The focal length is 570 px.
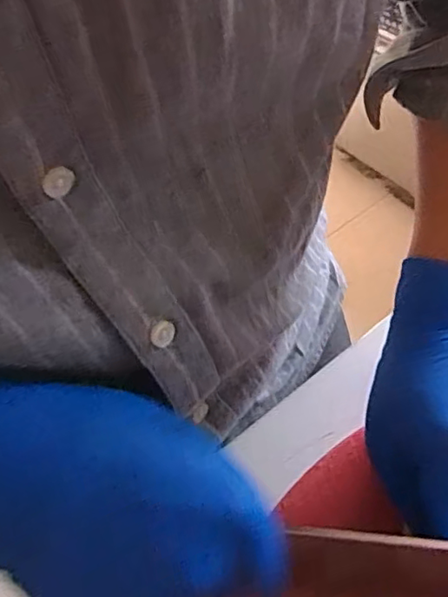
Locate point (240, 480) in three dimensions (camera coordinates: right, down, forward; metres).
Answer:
(0.008, 0.072, 0.240)

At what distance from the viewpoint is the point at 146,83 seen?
18.1 centimetres

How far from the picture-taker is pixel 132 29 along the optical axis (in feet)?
0.53

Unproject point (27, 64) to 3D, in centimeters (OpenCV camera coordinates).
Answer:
(-5.3, -6.5, 15.9)

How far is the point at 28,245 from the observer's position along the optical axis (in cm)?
21.6

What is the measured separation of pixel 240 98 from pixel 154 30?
0.06m

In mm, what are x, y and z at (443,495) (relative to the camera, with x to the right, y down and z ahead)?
(101, 89, 261)

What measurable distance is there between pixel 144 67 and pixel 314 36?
0.223ft

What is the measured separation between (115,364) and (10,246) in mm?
64

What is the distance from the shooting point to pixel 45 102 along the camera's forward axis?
0.17 metres

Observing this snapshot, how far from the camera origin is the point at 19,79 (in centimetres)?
16.2

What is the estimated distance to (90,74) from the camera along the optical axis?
170mm

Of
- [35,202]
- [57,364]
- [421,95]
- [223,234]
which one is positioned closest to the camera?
[35,202]

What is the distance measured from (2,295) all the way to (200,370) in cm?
9.8

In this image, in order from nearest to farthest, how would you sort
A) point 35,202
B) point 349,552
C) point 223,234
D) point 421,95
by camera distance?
1. point 35,202
2. point 223,234
3. point 421,95
4. point 349,552

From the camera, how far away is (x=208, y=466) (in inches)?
9.51

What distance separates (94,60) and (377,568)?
0.954 feet

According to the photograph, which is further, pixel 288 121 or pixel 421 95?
pixel 421 95

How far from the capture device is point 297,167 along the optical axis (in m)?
0.27

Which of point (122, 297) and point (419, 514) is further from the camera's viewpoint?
point (419, 514)

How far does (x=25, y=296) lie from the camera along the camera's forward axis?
0.22 meters

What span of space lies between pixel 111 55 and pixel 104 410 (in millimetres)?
136

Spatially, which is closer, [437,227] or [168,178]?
[168,178]
